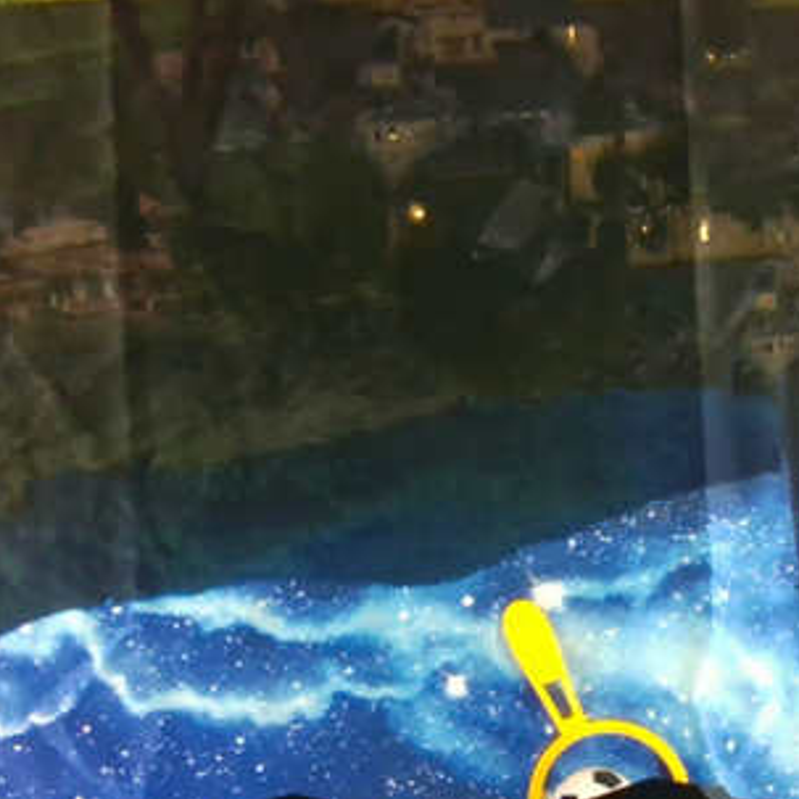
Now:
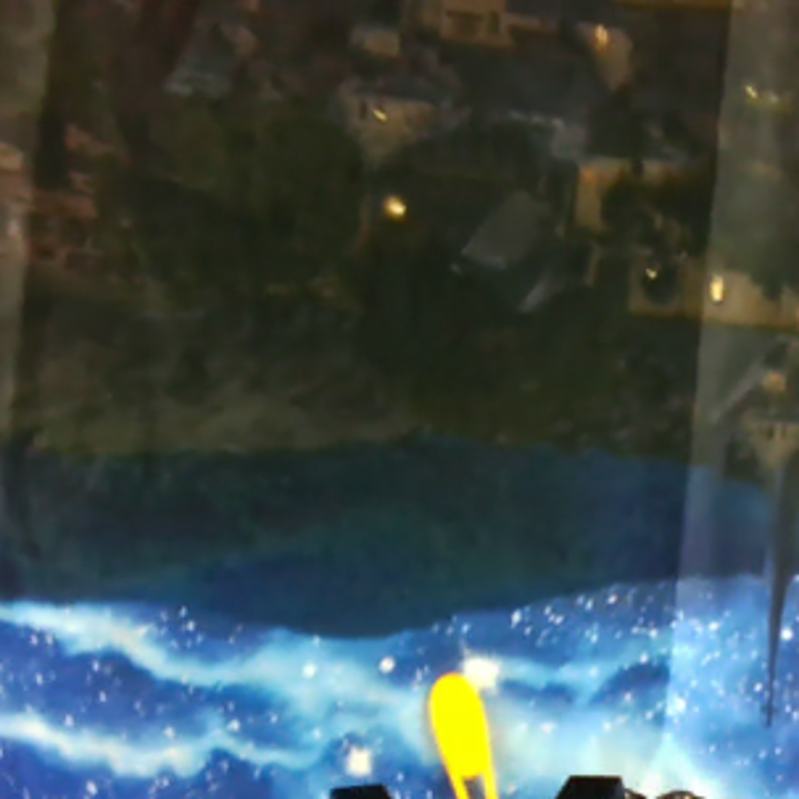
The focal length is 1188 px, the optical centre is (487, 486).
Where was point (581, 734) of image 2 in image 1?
[641, 633]
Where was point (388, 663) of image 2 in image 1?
[469, 599]
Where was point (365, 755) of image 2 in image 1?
[460, 679]
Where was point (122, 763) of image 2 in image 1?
[261, 716]
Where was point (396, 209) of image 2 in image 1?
[418, 214]
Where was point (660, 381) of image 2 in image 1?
[665, 319]
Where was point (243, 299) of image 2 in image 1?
[300, 313]
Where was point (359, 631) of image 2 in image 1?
[441, 576]
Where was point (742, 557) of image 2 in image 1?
[760, 459]
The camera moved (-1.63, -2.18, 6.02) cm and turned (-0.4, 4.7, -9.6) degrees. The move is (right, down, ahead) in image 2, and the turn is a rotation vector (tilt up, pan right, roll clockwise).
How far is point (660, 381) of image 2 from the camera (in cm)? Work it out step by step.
Match in image 1: (665, 319)
Lens distortion: small
Without the rotation = (665, 319) rotated by (0.4, -4.7, 9.6) degrees = (593, 336)
Disparity in x = 593 − 660 = -67 px
Pixels from centre = 593 − 487 = 106 px
Depth = (focal length × move right − pixels from centre × move ahead) ÷ disparity = (1188 × (-1.63) − 106 × 6.02) ÷ (-67) = (-1936.44 − 638.12) ÷ (-67) = -2574.56 ÷ (-67) = 38.4 cm
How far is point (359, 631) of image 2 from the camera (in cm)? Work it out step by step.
Match in image 1: (441, 576)
Lens distortion: small
Without the rotation = (441, 576) rotated by (0.4, -4.7, 9.6) degrees = (330, 551)
Disparity in y = 551 − 631 = -80 px
Pixels from centre = 551 − 486 = 65 px
Depth = (focal length × move down − pixels from centre × move ahead) ÷ disparity = (1188 × (-2.18) − 65 × 6.02) ÷ (-80) = (-2589.84 − 391.3) ÷ (-80) = -2981.14 ÷ (-80) = 37.3 cm
